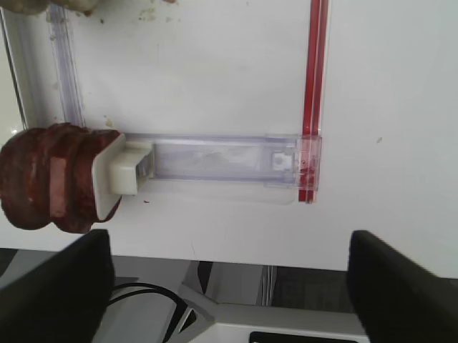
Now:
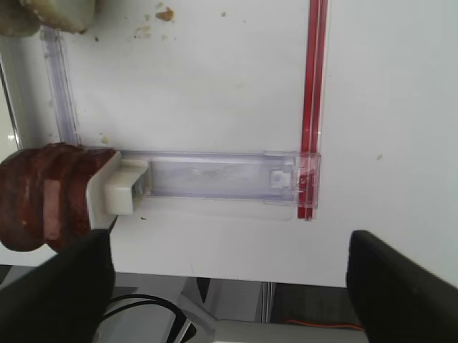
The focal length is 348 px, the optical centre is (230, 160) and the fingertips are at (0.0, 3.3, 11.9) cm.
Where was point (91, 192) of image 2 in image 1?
[97, 171]
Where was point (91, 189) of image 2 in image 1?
[97, 168]
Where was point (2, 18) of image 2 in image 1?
out of view
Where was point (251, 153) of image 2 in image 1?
[253, 136]
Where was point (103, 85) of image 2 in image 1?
[108, 67]
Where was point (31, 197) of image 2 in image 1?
[37, 174]
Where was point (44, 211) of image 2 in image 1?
[50, 188]
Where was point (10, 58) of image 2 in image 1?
[17, 38]
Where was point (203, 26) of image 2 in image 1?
[208, 9]
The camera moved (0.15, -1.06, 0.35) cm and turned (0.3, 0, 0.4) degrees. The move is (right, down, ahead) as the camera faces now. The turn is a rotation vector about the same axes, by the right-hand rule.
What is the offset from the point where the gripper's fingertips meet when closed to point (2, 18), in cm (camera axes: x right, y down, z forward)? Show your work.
Match in image 1: out of view, so can't triangulate
Estimated depth ≈ 14.6 cm
Right of the camera = (x - centre x) * depth / focal length = (2 - 230) * 14.6 / 348 = -9.6 cm
Down from the camera = (y - centre y) * depth / focal length = (18 - 160) * 14.6 / 348 = -6.0 cm
Offset = (right, down, depth) - fingertips = (-9.6, -6.0, 14.6) - (0.0, 3.3, 11.9) = (-9.6, -9.3, 2.7) cm
Between the fingers? no
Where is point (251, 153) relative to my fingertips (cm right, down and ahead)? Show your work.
Match in image 1: (253, 136)
Lens distortion: small, but the parallax is too slight for a reliable depth
Estimated depth ≈ 23.4 cm
Right of the camera = (x - centre x) * depth / focal length = (251 - 230) * 23.4 / 348 = 1.4 cm
Down from the camera = (y - centre y) * depth / focal length = (153 - 160) * 23.4 / 348 = -0.5 cm
Offset = (right, down, depth) - fingertips = (1.4, -0.5, 23.4) - (0.0, 3.3, 11.9) = (1.4, -3.8, 11.5) cm
Between the fingers? no
